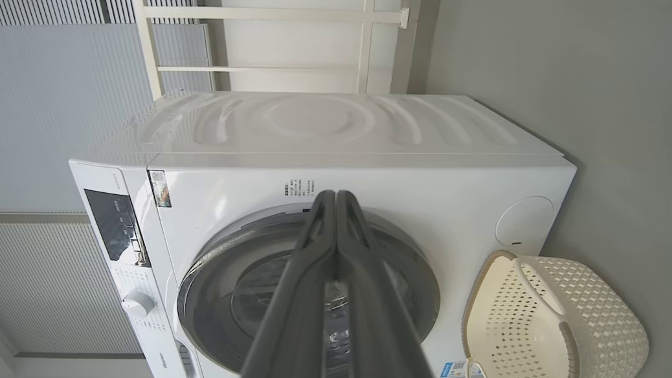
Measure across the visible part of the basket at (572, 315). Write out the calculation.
Actual size ≈ 27.0 cm
Endpoints: (464, 315), (634, 315)
Size in the image = 634 - 464 = 170 px
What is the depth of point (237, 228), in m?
0.478
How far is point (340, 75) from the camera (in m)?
1.226
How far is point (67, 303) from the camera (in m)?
1.849
